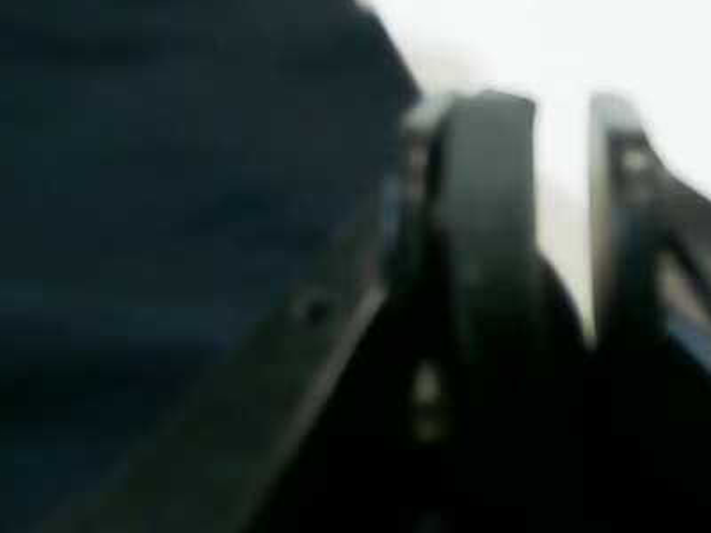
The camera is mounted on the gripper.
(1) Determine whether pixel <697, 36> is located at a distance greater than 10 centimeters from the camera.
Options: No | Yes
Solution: Yes
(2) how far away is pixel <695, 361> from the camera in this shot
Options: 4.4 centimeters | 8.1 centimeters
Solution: 8.1 centimeters
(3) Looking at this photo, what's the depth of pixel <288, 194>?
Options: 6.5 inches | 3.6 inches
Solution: 6.5 inches
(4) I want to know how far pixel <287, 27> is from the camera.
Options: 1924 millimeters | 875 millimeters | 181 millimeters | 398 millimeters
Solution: 181 millimeters
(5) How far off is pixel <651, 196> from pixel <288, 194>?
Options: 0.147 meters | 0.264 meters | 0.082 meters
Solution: 0.082 meters
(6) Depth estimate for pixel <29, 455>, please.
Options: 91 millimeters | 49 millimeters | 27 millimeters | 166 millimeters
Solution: 166 millimeters
